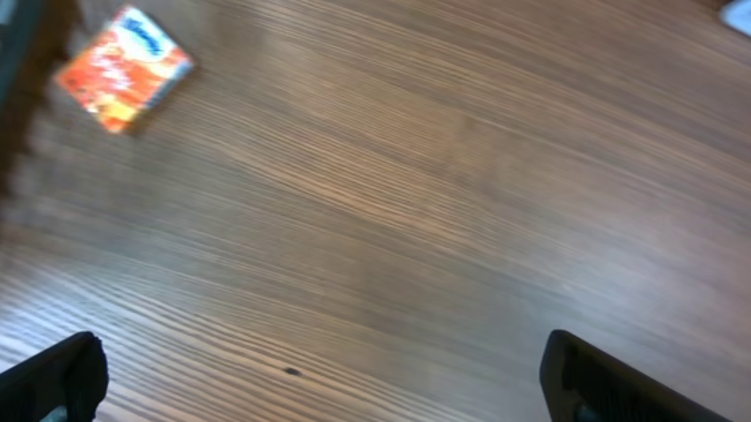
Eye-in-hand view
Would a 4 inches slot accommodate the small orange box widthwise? yes
